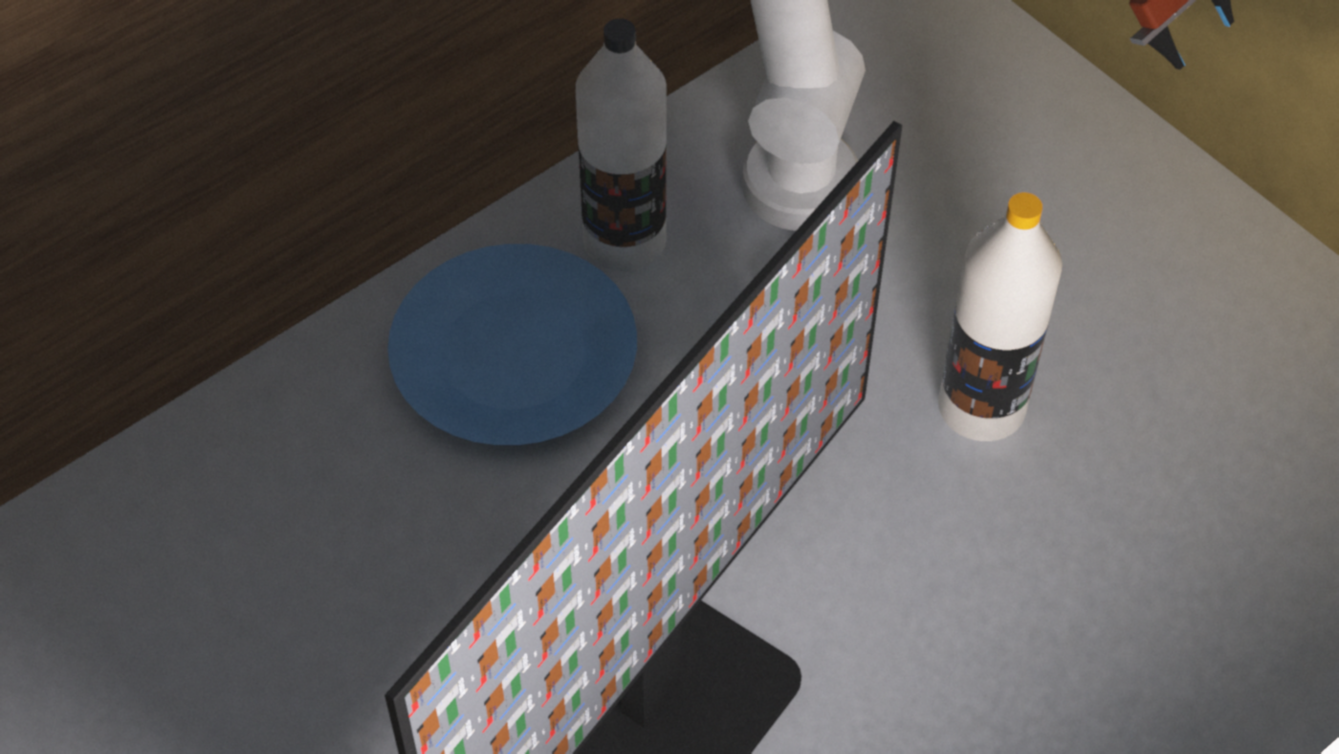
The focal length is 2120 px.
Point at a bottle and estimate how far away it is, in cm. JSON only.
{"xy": [999, 323], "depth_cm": 194.2}
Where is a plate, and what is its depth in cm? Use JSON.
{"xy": [512, 343], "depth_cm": 216.2}
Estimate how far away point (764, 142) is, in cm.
216.5
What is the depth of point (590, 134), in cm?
206.3
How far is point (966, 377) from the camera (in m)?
2.029
